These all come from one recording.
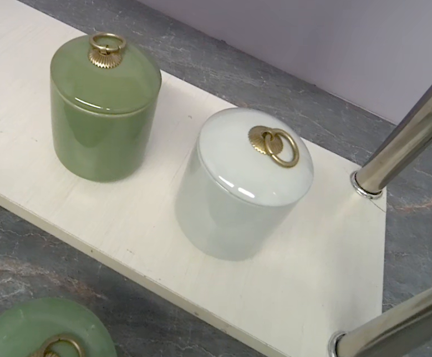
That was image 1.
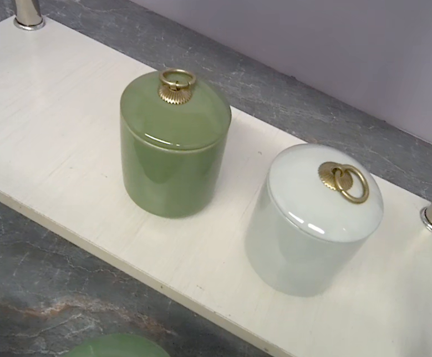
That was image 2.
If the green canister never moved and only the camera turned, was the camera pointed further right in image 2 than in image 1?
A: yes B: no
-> B: no
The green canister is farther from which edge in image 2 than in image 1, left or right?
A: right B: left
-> B: left
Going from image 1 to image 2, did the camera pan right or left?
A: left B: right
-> A: left
